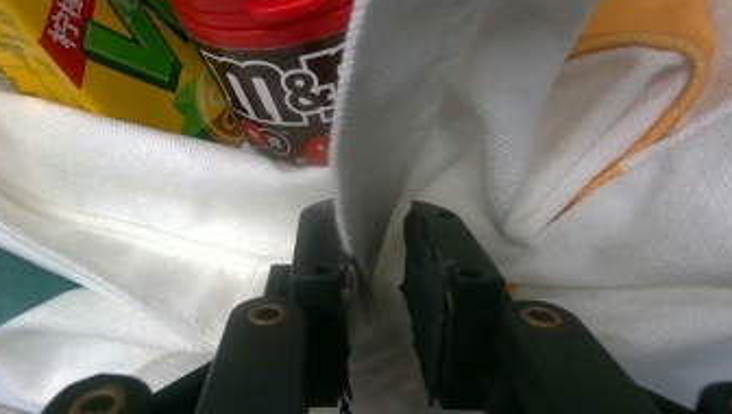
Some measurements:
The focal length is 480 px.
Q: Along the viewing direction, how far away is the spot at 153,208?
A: 4.6 inches
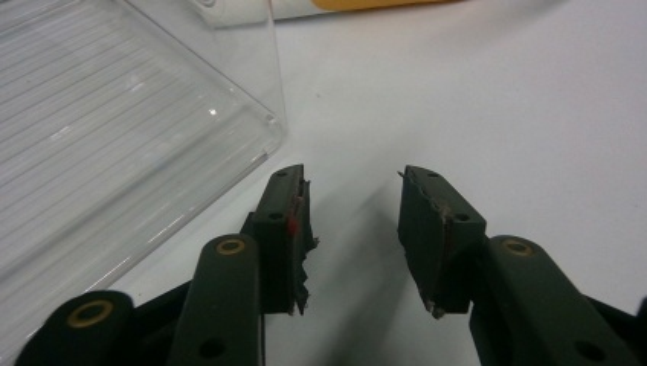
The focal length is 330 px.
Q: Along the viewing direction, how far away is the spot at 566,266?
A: 4.1 inches
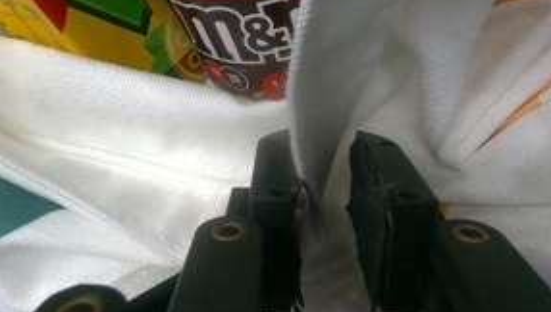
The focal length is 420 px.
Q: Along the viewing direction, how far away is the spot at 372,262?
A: 3.1 inches
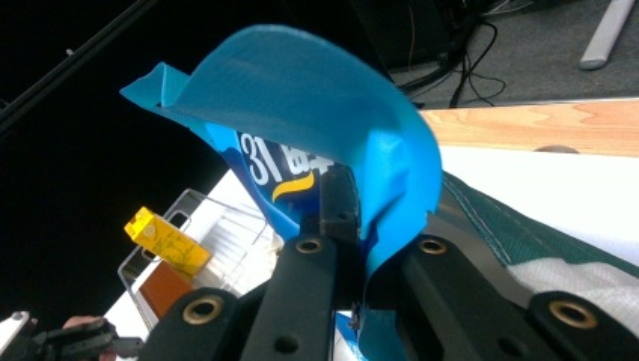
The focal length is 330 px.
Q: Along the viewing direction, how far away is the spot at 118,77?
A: 43.1 inches
